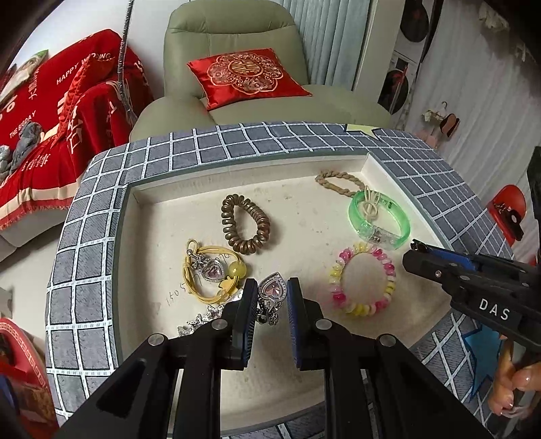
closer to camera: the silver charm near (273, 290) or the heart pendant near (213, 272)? the silver charm
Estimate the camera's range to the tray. 18.7 centimetres
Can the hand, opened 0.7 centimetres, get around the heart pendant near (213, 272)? nope
